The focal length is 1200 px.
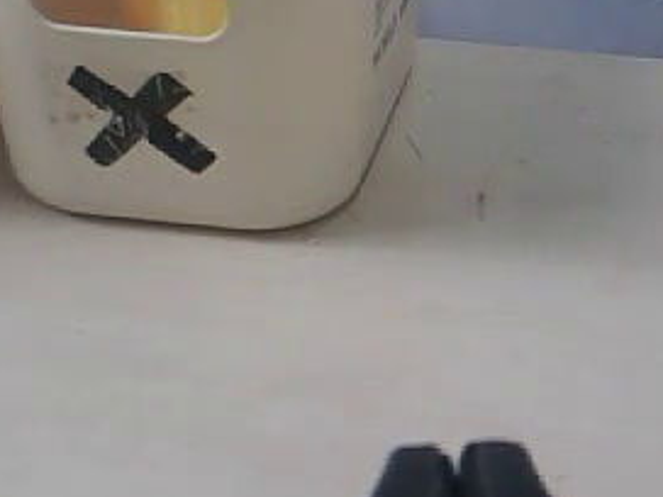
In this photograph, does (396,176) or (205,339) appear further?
(396,176)

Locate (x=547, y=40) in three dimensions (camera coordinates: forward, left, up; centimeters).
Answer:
(81.5, -14.9, 14.4)

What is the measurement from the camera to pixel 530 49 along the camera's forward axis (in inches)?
26.40

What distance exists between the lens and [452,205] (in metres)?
0.529

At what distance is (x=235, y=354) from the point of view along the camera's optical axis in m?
0.446

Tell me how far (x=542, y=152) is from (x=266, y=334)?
0.609 feet

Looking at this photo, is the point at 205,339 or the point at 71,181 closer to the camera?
the point at 205,339

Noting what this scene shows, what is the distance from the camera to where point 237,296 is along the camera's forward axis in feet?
1.565

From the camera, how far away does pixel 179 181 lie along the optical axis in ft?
1.644

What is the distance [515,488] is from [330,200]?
41.5cm

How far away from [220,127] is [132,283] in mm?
71

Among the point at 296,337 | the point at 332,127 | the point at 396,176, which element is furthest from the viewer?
the point at 396,176

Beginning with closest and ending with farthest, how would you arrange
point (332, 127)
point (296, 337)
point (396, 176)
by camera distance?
point (296, 337) → point (332, 127) → point (396, 176)

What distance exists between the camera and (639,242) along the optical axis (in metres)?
0.499

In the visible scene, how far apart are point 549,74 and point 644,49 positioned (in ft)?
0.591

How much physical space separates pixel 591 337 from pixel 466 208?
4.10 inches

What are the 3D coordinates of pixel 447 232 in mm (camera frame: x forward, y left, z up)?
(510, -49, 7)

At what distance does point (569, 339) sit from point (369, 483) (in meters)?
0.104

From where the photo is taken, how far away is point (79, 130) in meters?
0.498

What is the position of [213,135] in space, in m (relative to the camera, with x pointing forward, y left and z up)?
(0.485, 0.047, 0.045)

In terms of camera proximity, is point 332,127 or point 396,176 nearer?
point 332,127

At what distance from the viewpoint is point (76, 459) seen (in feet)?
1.324

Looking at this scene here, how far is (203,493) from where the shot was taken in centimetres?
38.8
